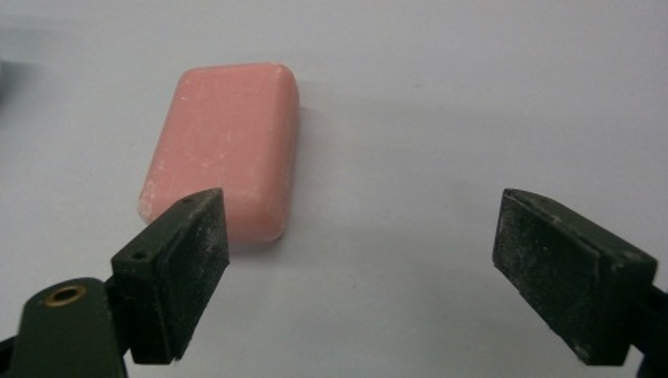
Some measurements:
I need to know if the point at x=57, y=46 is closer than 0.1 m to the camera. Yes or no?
No.
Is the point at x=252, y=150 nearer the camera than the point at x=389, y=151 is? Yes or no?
Yes.
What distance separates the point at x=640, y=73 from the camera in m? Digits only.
0.153
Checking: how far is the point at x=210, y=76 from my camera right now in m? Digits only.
0.148
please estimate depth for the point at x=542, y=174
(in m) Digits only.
0.137
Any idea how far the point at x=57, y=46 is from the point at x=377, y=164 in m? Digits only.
0.227
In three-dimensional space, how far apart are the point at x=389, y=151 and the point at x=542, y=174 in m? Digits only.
0.062
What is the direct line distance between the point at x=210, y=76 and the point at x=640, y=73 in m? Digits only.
0.191
